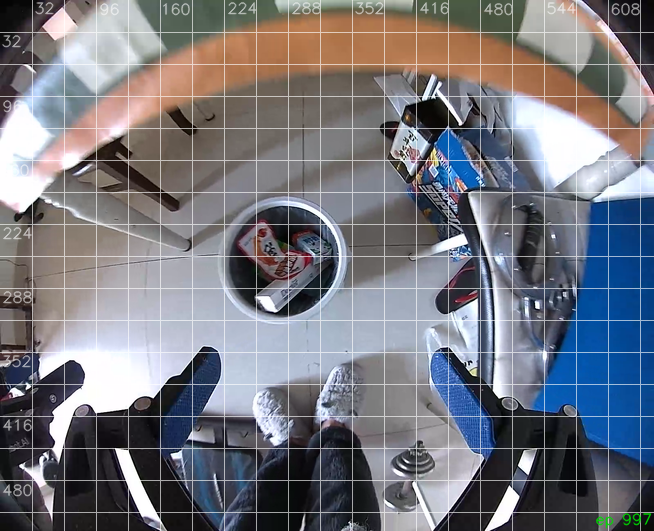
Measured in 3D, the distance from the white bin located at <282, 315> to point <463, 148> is 51.2 cm.
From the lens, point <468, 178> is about 45.6 cm away.
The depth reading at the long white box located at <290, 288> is 47.7 cm.
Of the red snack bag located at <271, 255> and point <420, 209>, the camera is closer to the red snack bag located at <271, 255>.
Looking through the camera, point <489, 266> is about 29.4 cm away.
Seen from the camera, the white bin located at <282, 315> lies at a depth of 47.2 cm.
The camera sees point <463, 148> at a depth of 42.5 cm.
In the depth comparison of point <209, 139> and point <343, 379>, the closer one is point <343, 379>.
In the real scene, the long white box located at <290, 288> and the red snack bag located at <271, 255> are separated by 7.6 cm, point to point.
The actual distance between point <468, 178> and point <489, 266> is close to 27.3 cm.
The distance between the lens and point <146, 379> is 70.5 cm.
